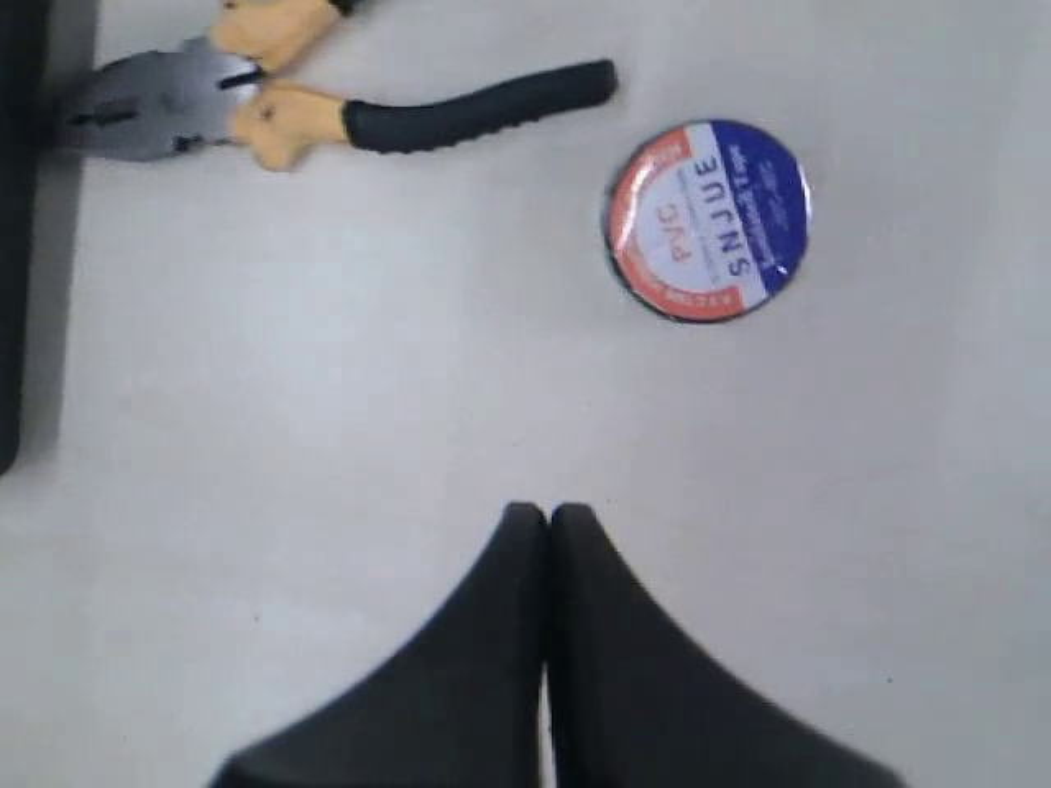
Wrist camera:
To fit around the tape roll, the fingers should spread 5cm.
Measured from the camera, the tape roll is 21cm away.
